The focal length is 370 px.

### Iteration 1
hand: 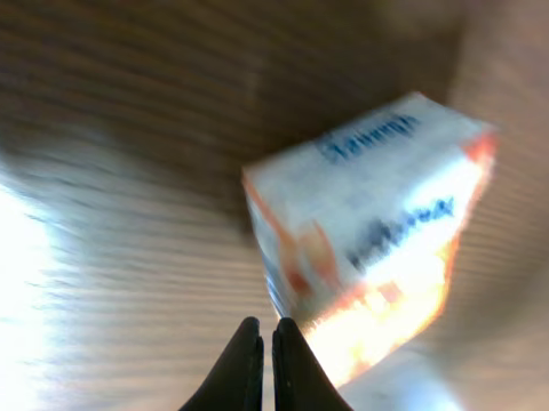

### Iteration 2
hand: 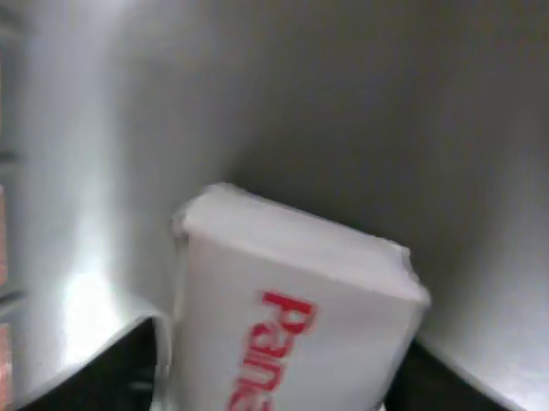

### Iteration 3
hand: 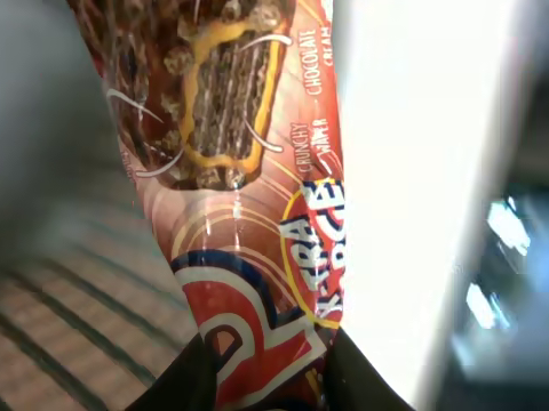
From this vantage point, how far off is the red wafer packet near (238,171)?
7.4 centimeters
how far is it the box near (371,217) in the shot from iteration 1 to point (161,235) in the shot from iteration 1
5.1 centimeters
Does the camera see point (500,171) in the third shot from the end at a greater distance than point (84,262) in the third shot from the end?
yes
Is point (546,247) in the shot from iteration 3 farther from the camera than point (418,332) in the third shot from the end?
yes
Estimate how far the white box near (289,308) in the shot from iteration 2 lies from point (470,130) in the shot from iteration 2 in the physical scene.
5.5 centimeters
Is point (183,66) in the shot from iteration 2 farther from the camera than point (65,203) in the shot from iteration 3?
no
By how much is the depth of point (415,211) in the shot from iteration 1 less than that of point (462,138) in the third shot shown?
40.8 centimeters
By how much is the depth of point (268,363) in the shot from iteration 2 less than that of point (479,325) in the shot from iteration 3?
44.5 centimeters
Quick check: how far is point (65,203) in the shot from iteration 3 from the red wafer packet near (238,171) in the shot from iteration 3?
33.7 centimeters
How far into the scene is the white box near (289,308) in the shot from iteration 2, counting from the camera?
6.5 centimeters
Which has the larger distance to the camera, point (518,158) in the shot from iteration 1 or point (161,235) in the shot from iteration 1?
point (518,158) in the shot from iteration 1
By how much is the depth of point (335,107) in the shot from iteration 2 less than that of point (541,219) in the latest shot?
39.1 centimeters
